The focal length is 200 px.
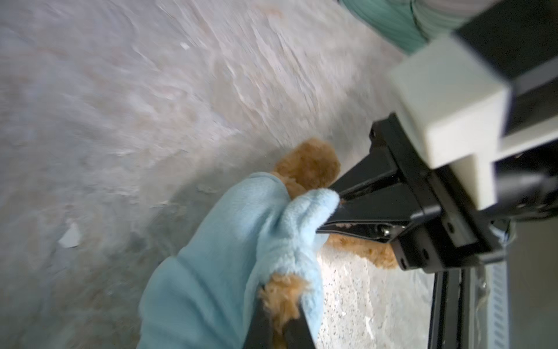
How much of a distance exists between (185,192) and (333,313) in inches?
8.19

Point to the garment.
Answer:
[211,257]

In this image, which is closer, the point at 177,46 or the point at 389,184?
the point at 389,184

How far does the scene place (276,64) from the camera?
309 millimetres

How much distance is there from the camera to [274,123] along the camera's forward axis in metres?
0.274

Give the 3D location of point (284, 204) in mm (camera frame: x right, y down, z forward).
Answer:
(7, 17, 142)

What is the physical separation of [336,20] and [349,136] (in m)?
0.249

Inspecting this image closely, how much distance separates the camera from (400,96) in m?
0.069

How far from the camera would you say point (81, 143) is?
0.200 meters

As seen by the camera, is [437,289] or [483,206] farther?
[437,289]

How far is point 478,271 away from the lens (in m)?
0.293

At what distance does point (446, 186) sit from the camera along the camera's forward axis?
0.116 m

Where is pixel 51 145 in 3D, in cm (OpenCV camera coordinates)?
(-22.0, -3.1, 19.2)

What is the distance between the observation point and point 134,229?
191 mm

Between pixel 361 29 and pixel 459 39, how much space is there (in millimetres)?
443

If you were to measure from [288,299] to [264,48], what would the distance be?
0.337m

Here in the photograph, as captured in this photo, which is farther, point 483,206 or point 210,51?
point 210,51

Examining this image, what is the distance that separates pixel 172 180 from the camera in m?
0.214
